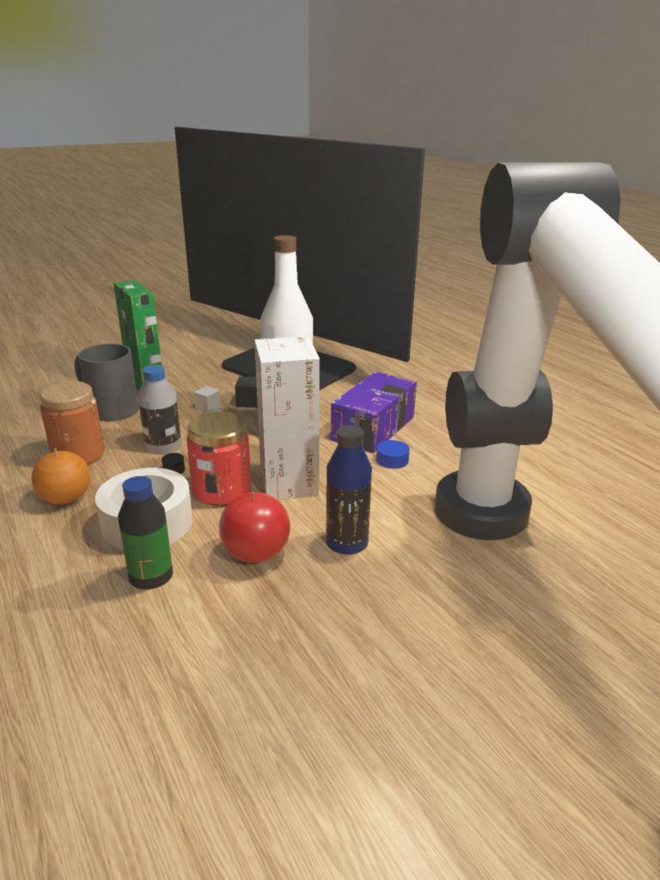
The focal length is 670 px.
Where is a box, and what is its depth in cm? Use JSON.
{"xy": [288, 416], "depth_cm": 83.8}
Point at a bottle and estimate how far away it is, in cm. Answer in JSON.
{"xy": [144, 535], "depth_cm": 70.5}
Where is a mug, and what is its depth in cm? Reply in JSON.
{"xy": [109, 380], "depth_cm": 105.2}
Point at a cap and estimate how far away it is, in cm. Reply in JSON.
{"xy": [174, 462], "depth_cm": 93.6}
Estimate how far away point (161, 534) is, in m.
0.72
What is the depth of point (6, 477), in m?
0.94
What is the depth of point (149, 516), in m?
0.70
